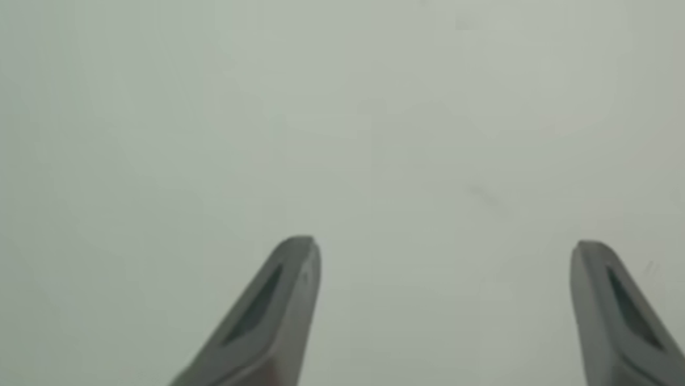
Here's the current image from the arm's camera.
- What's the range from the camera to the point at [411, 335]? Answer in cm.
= 62.0
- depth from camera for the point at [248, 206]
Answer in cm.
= 60.4
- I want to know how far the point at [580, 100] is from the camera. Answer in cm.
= 54.7
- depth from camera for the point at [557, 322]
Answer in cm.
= 60.0
